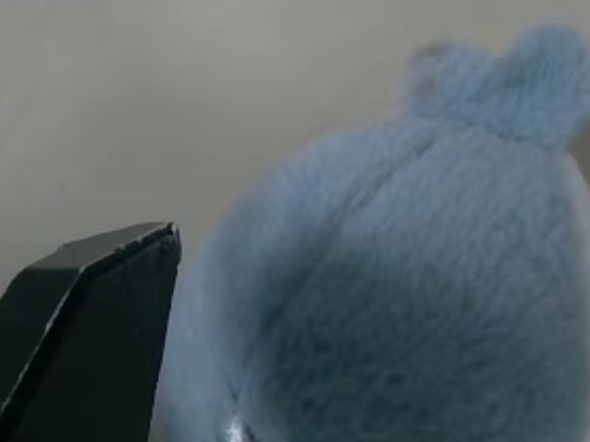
| the small fluffy blue charm at pixel <396, 297> distance to camera | 0.099 metres. |
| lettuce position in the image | Not in view. |
| depth of the point at <352, 364> | 0.100 metres. |
| camera depth of the point at <582, 404> | 0.102 metres. |
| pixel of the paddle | No paddle visible. |
